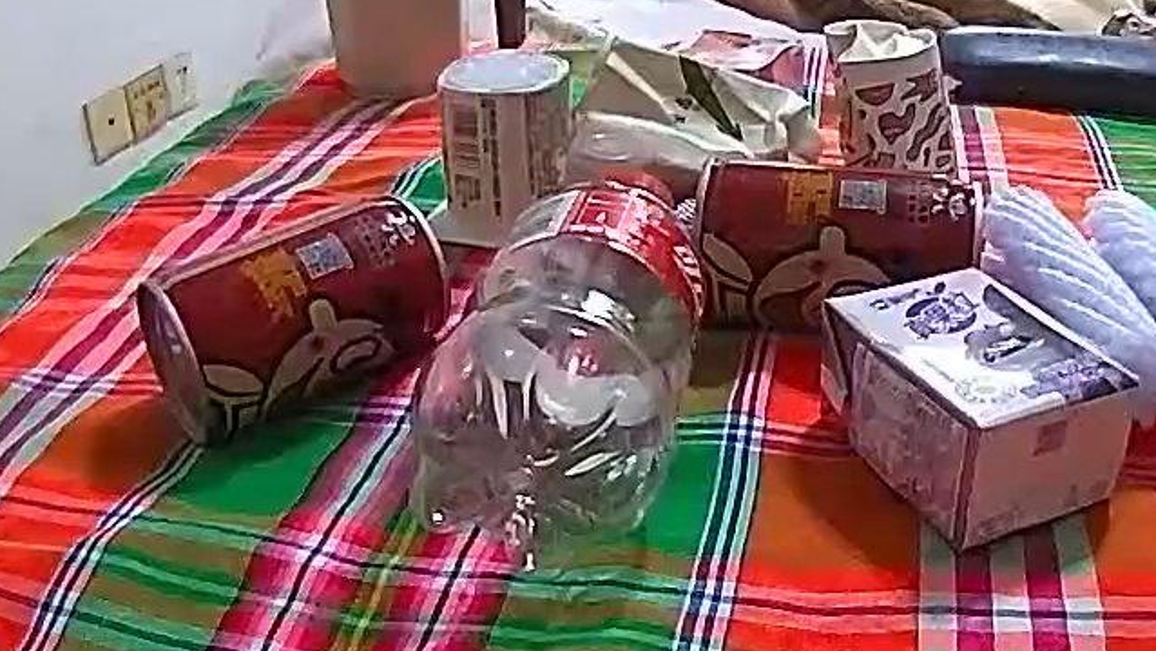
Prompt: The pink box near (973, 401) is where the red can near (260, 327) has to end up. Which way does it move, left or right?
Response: Right.

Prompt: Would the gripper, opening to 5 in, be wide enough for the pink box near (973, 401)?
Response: Yes.

